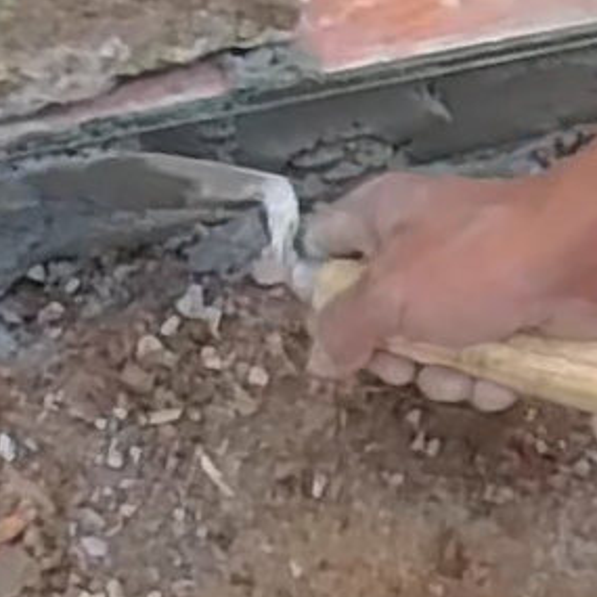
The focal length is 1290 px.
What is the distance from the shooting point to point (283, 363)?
0.552m

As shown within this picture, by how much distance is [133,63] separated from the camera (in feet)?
1.704

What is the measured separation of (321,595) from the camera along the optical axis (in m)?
0.511

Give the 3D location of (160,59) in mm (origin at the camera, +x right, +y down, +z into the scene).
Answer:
(-55, -95, 523)

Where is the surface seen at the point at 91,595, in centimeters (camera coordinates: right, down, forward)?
(-8.2, 11.8, 51.5)

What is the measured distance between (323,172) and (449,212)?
18.3 centimetres

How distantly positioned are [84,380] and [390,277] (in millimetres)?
165

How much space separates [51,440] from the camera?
53.7cm

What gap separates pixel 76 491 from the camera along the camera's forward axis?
20.66 inches

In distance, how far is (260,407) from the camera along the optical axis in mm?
544

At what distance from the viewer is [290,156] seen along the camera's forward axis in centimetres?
58.8

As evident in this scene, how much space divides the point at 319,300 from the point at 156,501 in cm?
11.4

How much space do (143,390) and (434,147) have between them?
0.190 meters

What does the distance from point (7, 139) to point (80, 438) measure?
12.6 cm

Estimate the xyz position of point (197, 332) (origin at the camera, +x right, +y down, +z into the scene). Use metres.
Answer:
(-0.043, 0.014, 0.556)

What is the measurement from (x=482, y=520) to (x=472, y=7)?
0.708 feet

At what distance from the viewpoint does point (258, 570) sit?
0.516 meters

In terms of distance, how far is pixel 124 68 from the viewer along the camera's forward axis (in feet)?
1.705
